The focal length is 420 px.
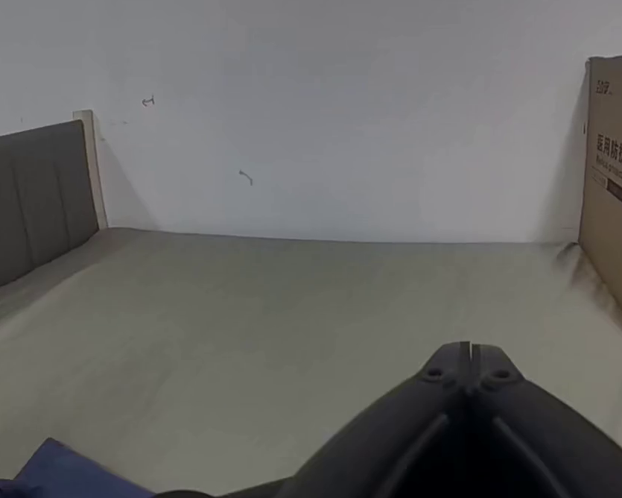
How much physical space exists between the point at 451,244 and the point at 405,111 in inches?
14.32

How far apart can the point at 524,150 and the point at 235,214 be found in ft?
2.731

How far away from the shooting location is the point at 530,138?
92.4 cm

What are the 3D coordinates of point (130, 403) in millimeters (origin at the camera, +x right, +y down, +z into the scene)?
(-284, 232, 604)

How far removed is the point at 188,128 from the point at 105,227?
506 millimetres

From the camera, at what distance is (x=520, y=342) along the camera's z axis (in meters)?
0.630

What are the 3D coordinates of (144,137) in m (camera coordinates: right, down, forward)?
(-0.538, -0.315, 1.275)

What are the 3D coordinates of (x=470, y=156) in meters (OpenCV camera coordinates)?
(0.395, -0.229, 0.991)

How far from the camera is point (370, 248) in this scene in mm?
1082

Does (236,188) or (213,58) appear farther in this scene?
(236,188)

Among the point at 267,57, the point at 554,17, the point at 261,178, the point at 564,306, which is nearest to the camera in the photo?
the point at 564,306

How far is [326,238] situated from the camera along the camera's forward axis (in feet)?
3.978

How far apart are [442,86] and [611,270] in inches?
23.39

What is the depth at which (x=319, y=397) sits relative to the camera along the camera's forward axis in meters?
0.594

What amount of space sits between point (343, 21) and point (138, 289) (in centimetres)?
80.5

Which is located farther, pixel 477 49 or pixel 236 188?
pixel 236 188

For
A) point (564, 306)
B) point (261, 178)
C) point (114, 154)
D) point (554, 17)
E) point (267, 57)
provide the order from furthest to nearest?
1. point (114, 154)
2. point (261, 178)
3. point (267, 57)
4. point (554, 17)
5. point (564, 306)

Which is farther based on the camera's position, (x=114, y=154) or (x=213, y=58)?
(x=114, y=154)

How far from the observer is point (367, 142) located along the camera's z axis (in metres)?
1.061

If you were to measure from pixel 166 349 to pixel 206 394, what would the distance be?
154 millimetres

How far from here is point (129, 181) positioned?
1351mm

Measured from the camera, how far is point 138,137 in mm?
1284

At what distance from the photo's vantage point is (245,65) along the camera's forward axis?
109.0 centimetres
